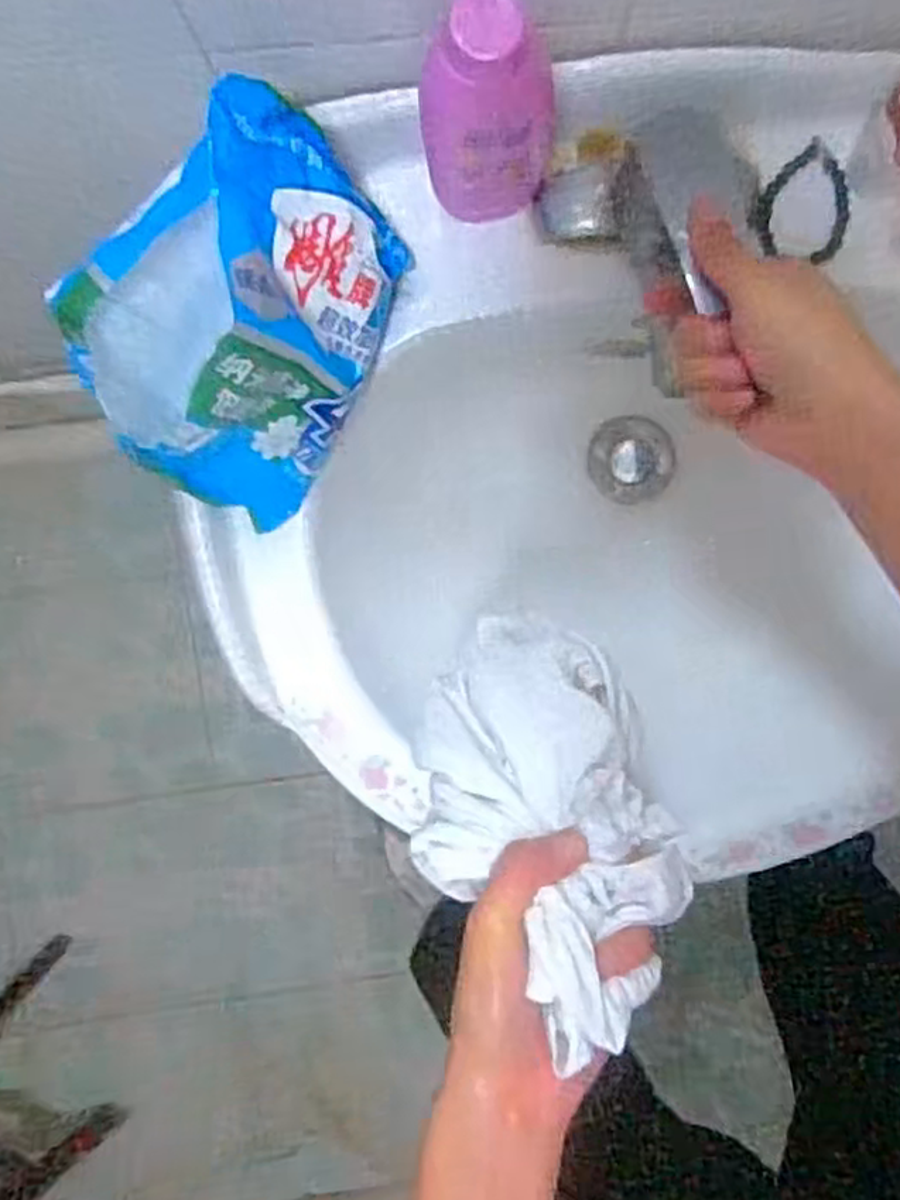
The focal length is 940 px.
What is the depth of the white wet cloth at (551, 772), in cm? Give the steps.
Opposite edges: (473, 630), (620, 1050)
Real size ≈ 20.1 cm
Apparent size = sqrt((620 - 473)^2 + (1050 - 630)^2) = 445 px
Depth = focal length * real size / apparent size = 940 * 20.1 / 445 = 42.5 cm
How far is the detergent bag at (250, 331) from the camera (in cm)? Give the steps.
Opposite edges: (348, 170), (122, 450)
Real size ≈ 17.7 cm
Apparent size = sqrt((348 - 122)^2 + (450 - 170)^2) = 360 px
Depth = focal length * real size / apparent size = 940 * 17.7 / 360 = 46.2 cm
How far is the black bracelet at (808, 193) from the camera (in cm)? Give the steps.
Opposite edges: (816, 136), (817, 265)
Real size ≈ 7.4 cm
Apparent size = sqrt((817 - 816)^2 + (265 - 136)^2) = 129 px
Depth = focal length * real size / apparent size = 940 * 7.4 / 129 = 53.9 cm
